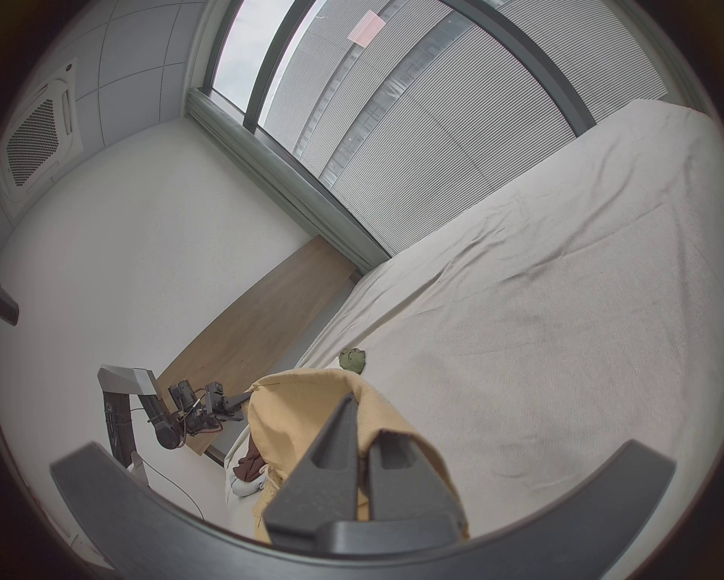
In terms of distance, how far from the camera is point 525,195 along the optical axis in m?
0.461

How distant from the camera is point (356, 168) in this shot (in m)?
1.135

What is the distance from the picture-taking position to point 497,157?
0.720 meters

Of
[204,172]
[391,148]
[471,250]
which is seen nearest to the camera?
[471,250]

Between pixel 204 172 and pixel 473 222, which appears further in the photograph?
pixel 204 172

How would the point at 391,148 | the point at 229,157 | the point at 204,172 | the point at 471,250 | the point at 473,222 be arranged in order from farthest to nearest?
1. the point at 229,157
2. the point at 204,172
3. the point at 391,148
4. the point at 473,222
5. the point at 471,250

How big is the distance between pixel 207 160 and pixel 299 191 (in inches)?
36.66

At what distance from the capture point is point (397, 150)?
0.951m

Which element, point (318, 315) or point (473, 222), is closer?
point (473, 222)

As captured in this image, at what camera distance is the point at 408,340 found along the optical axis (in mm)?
427

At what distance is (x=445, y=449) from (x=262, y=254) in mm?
1347

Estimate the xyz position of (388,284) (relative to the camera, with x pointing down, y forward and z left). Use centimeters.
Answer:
(-2.8, 86.4, -12.5)

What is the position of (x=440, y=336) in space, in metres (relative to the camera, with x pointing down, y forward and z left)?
(0.087, 0.353, -0.153)

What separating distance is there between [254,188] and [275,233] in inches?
17.96

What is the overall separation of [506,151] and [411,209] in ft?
2.030

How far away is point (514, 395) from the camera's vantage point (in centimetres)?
16.6

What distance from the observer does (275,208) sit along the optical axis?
139.7cm

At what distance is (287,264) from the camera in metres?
1.221

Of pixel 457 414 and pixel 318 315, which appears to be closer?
pixel 457 414

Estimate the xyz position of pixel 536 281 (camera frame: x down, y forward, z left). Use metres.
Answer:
(-0.014, 0.248, -0.283)

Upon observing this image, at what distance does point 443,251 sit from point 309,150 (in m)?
1.210

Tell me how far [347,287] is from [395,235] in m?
0.522

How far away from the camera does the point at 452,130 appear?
752 mm
